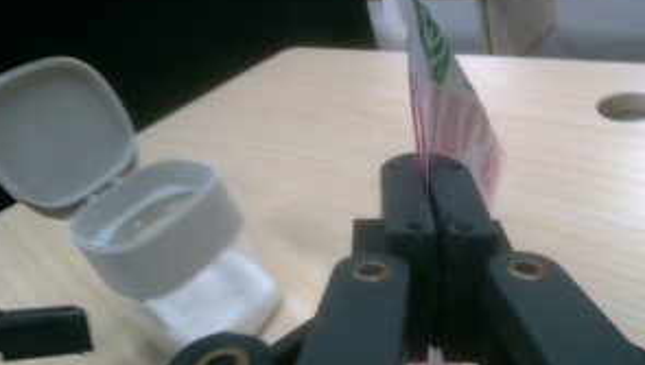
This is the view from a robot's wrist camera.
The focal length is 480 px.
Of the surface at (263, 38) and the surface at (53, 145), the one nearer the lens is the surface at (53, 145).
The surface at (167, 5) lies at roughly 101.7 cm from the camera.
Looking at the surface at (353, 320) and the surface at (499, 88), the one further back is the surface at (499, 88).
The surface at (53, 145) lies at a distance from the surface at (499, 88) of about 37.9 cm.
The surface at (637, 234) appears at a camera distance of 26.7 cm.
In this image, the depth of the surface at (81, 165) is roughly 29.3 cm.
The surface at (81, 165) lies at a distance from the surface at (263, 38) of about 100.3 cm.
